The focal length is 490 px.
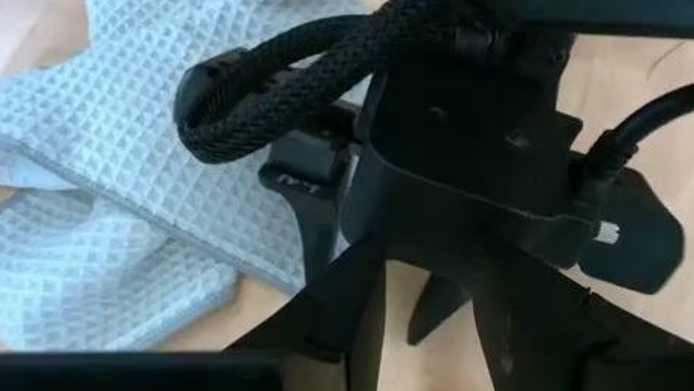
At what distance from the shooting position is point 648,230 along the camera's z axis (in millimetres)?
150

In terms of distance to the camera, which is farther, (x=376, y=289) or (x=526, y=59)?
(x=526, y=59)

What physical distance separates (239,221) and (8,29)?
0.211 metres

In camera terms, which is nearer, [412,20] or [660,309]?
[412,20]

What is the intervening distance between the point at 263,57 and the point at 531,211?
0.083 meters

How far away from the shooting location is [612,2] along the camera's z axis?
77mm

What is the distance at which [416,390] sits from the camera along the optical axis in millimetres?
219

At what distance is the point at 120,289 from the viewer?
23.0 centimetres

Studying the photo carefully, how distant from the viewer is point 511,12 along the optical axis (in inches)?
3.30

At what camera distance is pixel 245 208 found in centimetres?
23.3

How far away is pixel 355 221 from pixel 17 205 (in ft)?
0.681

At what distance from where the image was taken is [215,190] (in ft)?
0.759

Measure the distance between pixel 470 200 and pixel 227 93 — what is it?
0.077m

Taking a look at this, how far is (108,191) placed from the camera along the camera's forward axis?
22.5 cm

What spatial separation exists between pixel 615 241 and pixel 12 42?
345 mm

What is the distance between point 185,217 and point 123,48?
0.090 m

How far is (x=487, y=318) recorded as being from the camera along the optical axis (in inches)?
3.57

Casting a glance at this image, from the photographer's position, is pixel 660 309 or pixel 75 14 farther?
pixel 75 14

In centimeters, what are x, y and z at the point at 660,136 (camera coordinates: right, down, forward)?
(16.5, -3.1, 24.3)

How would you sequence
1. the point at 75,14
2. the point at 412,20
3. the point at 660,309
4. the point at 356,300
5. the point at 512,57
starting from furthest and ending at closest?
the point at 75,14 > the point at 660,309 > the point at 512,57 > the point at 412,20 > the point at 356,300

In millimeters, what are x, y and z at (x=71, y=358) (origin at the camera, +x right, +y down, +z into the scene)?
(-20, 12, 37)

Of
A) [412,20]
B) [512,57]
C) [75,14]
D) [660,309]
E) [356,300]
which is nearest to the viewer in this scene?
[356,300]

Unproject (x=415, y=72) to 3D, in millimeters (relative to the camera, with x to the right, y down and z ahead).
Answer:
(18, -32, 124)
